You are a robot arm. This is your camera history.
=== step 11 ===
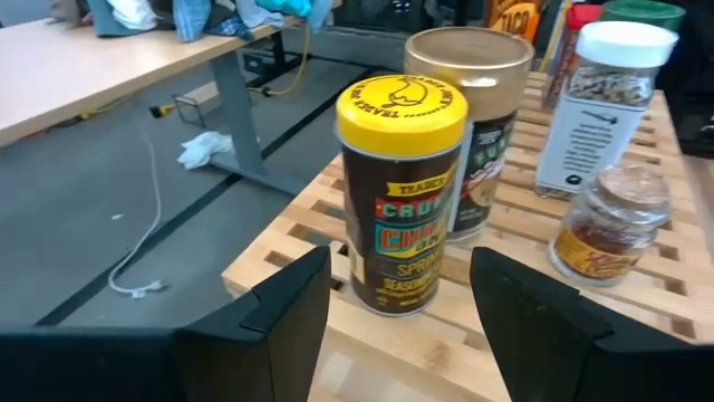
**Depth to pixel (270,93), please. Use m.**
2.557 m.

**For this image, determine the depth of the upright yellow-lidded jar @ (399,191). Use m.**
0.139 m.

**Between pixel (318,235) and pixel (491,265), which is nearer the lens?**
Pixel (491,265).

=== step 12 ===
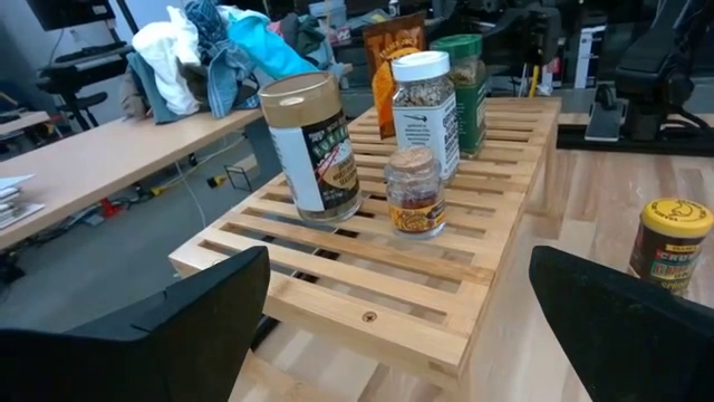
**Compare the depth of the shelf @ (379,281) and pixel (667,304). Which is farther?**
The shelf @ (379,281).

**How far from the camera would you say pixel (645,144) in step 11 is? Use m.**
0.307 m.

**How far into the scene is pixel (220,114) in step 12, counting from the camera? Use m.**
1.155 m.

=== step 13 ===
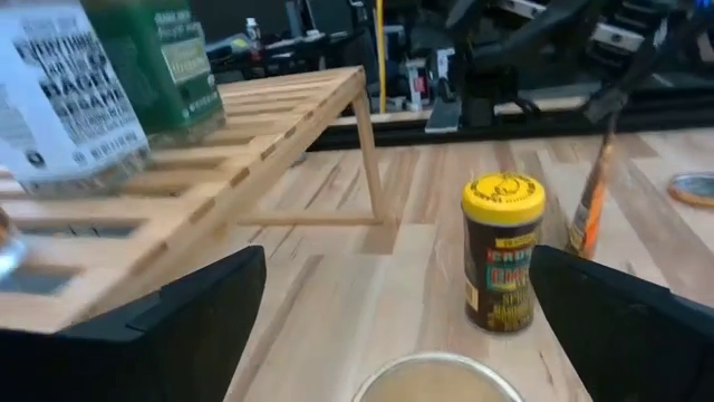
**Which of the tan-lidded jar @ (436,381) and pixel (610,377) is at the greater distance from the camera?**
The tan-lidded jar @ (436,381).

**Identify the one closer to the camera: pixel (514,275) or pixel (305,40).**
Pixel (514,275).

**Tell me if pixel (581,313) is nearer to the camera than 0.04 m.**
No.

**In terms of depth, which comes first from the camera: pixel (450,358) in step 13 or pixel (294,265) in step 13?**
Pixel (450,358) in step 13.

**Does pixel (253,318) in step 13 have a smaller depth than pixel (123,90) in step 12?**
Yes.

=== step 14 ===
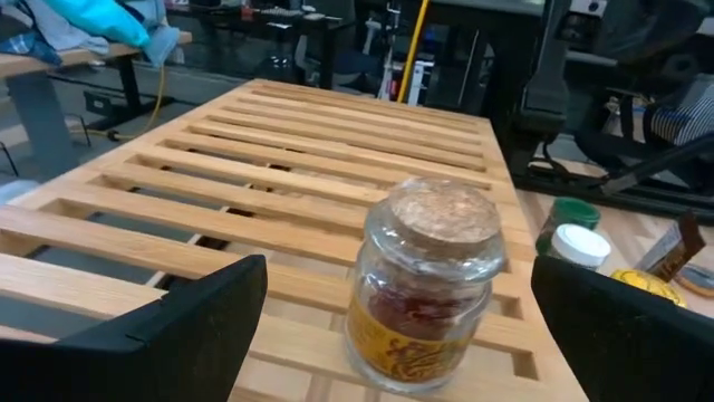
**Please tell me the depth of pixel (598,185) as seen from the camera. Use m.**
0.594 m.

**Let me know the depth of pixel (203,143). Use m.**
0.240 m.

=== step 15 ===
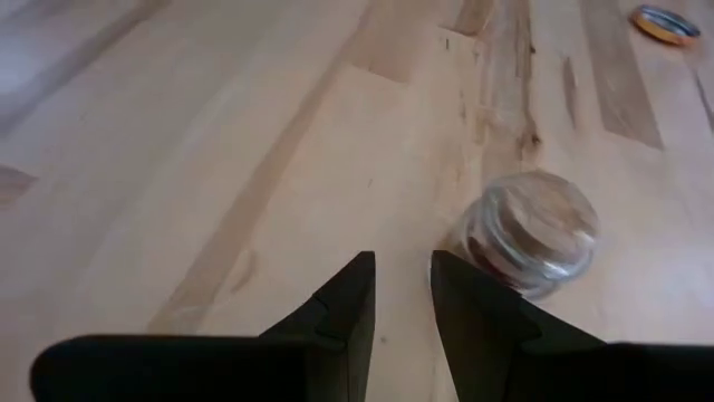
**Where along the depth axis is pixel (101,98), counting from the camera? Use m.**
0.174 m.

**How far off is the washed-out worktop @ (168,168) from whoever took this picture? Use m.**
0.160 m.

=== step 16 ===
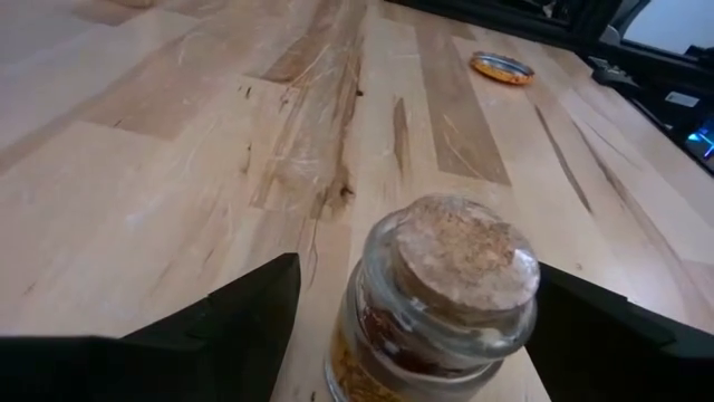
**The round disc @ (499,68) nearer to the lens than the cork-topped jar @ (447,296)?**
No.

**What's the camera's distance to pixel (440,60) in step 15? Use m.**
0.249 m.

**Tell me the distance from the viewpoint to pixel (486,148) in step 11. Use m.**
0.178 m.

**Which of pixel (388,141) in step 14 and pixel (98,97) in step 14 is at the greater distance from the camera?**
Pixel (98,97) in step 14.

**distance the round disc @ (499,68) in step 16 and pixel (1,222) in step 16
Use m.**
0.350 m.

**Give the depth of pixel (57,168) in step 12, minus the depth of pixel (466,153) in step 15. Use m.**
0.817 m.

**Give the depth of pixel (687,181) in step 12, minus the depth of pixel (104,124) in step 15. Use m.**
0.379 m.

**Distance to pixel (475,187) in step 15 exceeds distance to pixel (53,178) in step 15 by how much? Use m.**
0.043 m.

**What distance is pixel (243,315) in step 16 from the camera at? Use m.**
0.065 m.

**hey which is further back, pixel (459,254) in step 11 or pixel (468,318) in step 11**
Pixel (459,254) in step 11.

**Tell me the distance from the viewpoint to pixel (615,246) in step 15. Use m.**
0.186 m.

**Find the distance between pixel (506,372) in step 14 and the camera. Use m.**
0.128 m.

